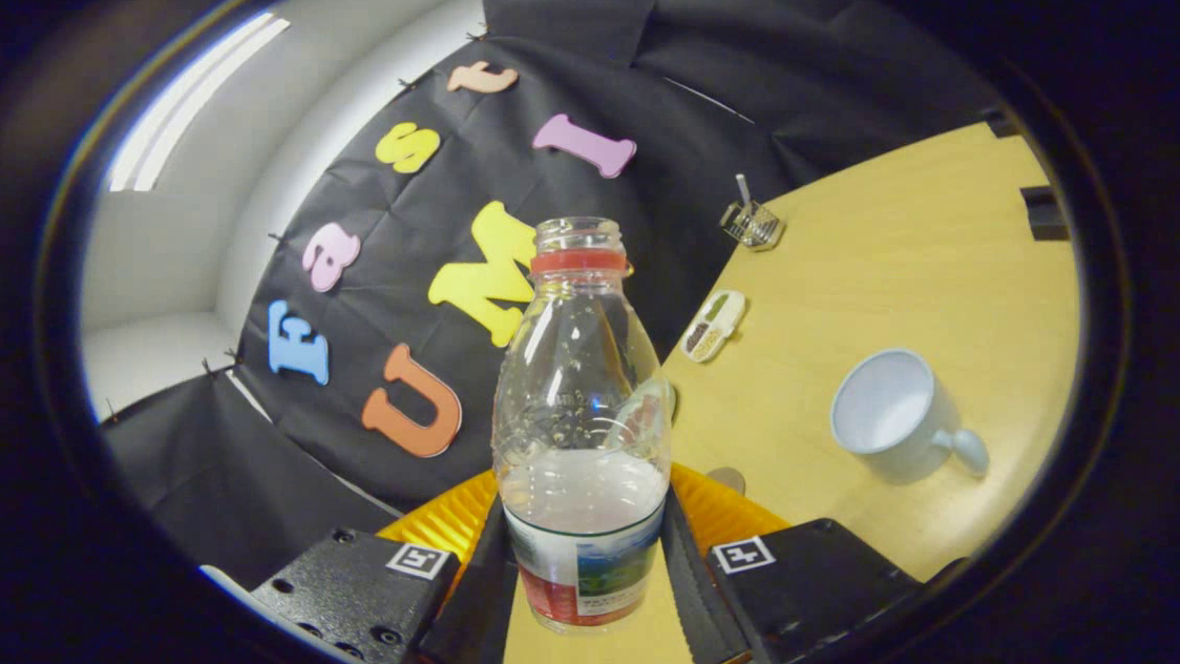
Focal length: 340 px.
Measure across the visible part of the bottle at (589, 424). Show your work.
Actual size: about 5.3 cm
Endpoints: (493, 424), (669, 424)
Apparent size = 669 - 493 = 176 px
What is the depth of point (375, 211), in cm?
87.9
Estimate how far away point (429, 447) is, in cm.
87.1
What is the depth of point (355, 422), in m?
0.879
